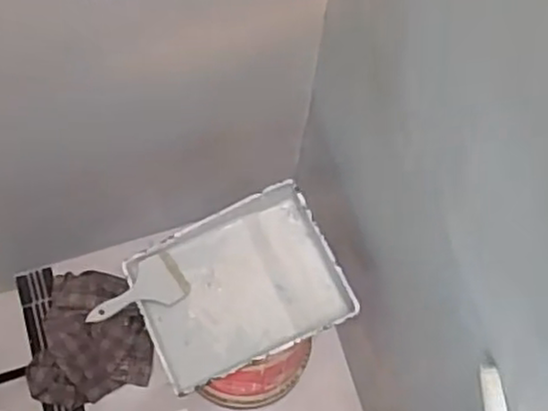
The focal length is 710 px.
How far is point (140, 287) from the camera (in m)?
1.305
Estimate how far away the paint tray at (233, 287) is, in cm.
131.6
